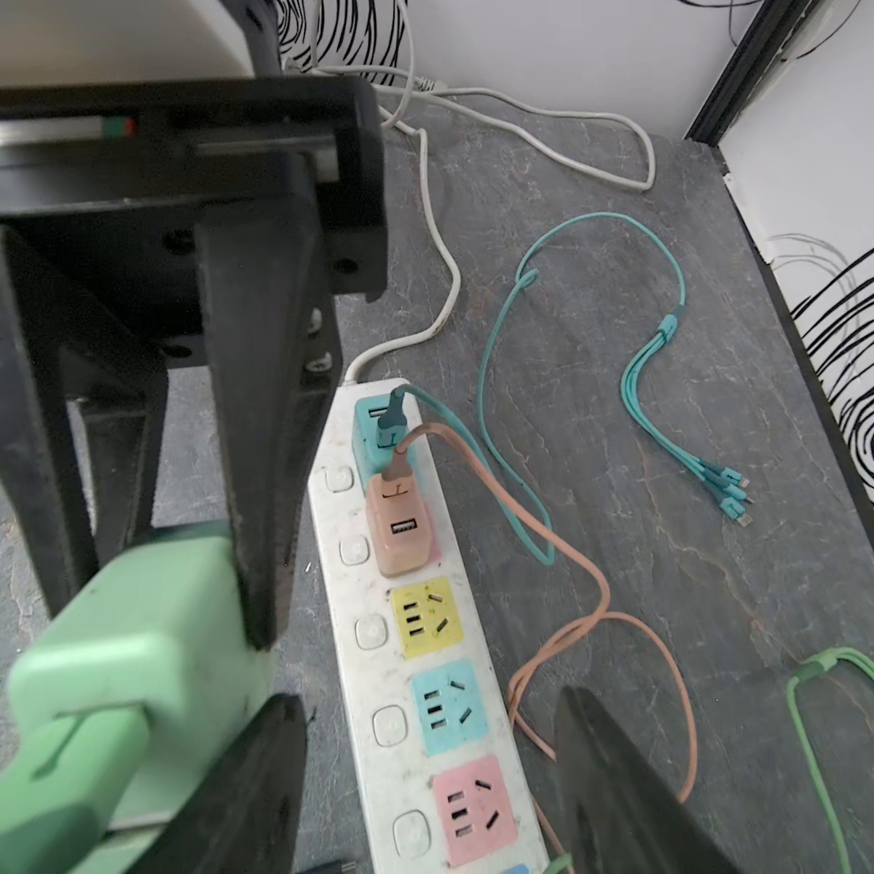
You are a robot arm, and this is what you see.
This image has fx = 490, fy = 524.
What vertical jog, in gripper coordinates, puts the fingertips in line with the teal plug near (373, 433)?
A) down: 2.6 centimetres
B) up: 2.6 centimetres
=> A) down: 2.6 centimetres
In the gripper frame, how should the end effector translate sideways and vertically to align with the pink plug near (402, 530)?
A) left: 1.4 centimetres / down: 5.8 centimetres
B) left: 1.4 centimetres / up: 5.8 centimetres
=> A) left: 1.4 centimetres / down: 5.8 centimetres
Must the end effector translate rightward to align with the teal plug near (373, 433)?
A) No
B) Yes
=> A) No
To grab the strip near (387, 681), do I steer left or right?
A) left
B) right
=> A) left
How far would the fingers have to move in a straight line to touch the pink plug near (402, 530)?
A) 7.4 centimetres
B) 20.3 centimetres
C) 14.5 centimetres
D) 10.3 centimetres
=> C) 14.5 centimetres
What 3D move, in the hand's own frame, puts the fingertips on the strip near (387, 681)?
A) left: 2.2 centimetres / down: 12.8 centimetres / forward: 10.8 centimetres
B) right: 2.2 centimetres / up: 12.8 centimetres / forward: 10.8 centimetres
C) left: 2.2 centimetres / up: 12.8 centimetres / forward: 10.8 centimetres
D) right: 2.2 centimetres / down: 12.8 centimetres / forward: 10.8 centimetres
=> A) left: 2.2 centimetres / down: 12.8 centimetres / forward: 10.8 centimetres
